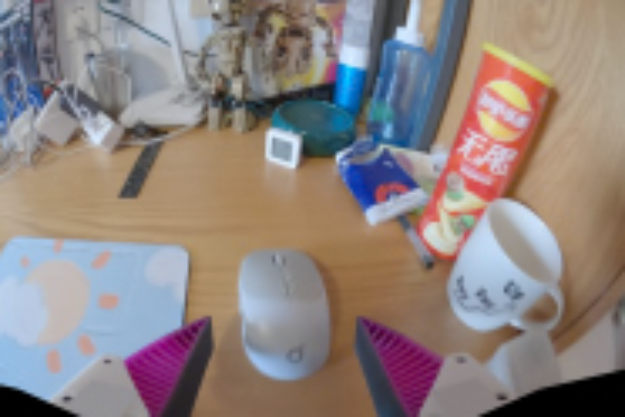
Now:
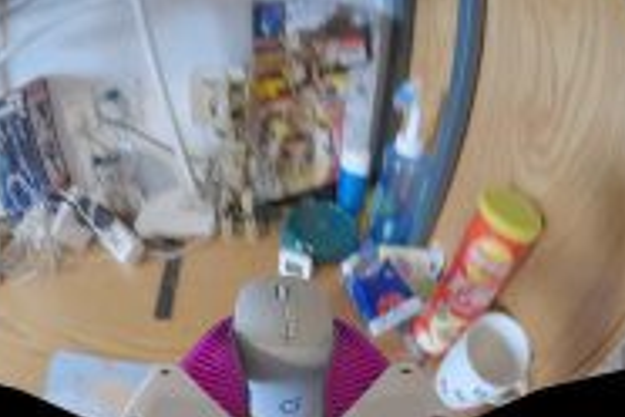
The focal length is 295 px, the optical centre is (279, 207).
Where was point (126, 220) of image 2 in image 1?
[111, 114]
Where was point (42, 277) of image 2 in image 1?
[17, 173]
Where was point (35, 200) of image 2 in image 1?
[26, 105]
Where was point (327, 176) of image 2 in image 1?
[324, 76]
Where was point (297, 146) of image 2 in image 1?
[294, 41]
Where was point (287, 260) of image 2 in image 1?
[274, 137]
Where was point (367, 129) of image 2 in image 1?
[368, 33]
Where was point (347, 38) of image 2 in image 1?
out of view
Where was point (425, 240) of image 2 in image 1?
[427, 145]
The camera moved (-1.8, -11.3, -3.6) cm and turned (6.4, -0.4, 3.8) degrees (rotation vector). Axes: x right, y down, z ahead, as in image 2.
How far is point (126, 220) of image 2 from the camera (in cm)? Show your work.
Same point in image 1: (111, 114)
Lens distortion: too large to triangulate
Depth by eye: about 48.9 cm
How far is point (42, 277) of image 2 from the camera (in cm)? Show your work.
Same point in image 1: (17, 173)
Lens distortion: too large to triangulate
Depth by eye: about 37.9 cm
